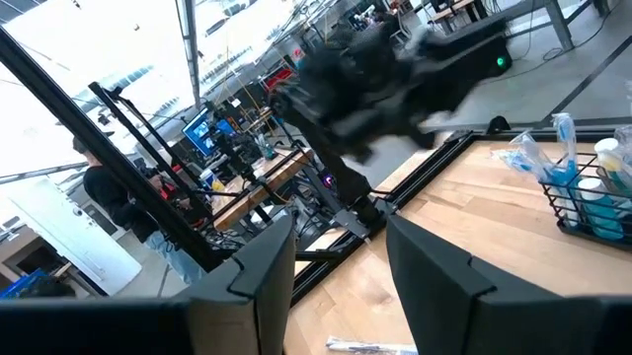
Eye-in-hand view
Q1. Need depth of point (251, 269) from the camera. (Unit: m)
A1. 0.07

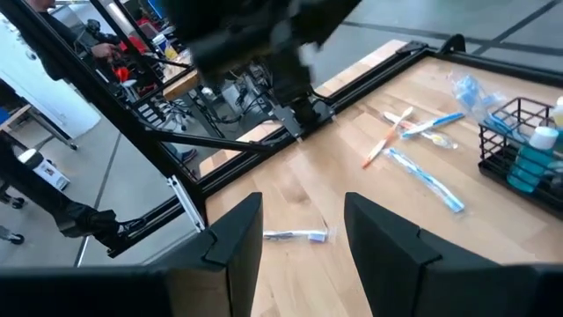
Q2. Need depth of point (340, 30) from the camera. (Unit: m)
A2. 3.58

